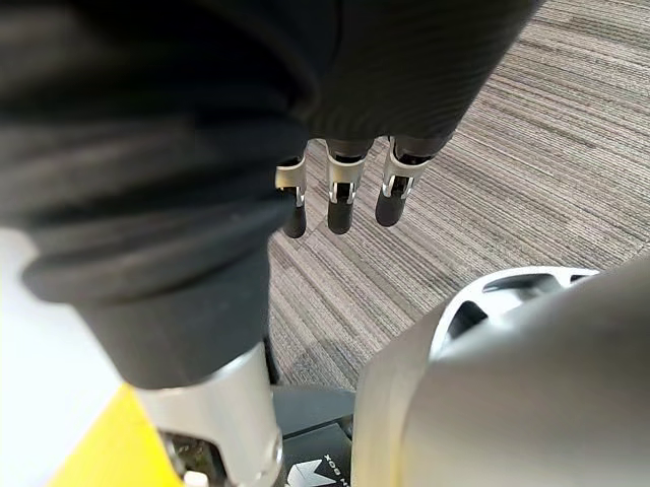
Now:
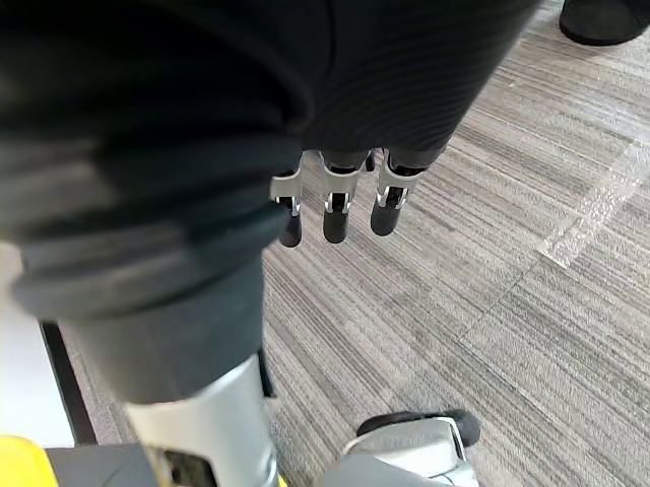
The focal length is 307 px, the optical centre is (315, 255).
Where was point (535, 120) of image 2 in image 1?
out of view
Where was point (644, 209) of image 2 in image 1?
out of view
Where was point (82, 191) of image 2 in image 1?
on the gripper
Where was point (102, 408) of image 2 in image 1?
hidden
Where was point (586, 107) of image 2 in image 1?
out of view
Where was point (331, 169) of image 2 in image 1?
on the gripper
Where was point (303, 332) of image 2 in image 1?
[405, 281]
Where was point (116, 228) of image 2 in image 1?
on the gripper
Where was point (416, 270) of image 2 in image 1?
[547, 200]
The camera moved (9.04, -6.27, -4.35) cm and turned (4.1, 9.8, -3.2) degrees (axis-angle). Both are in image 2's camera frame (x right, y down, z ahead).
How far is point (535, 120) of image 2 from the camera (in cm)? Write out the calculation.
Same point in image 1: out of view, so can't triangulate
Depth by eye ≈ 63.6 cm
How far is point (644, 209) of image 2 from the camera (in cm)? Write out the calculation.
Same point in image 1: out of view, so can't triangulate
Depth by eye ≈ 50.9 cm
